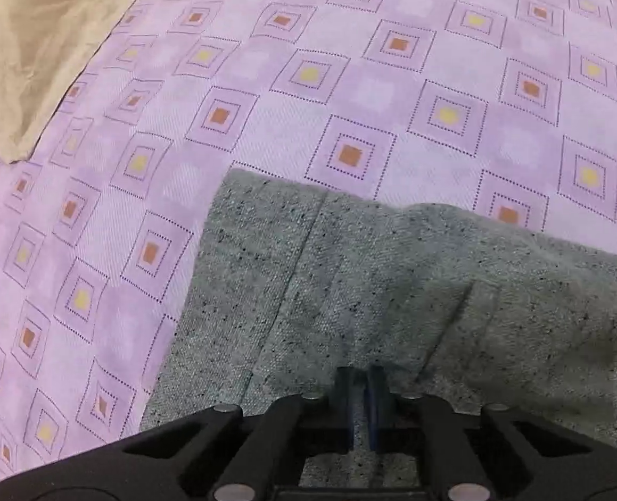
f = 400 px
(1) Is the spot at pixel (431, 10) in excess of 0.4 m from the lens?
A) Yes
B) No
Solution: B)
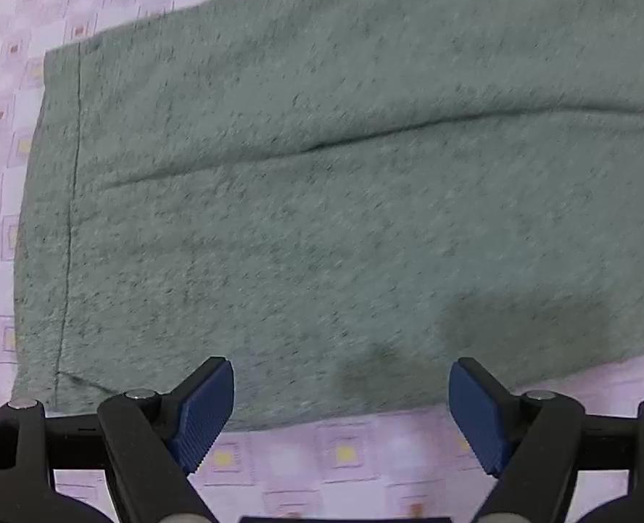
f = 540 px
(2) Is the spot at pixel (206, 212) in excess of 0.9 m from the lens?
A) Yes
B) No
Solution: B)
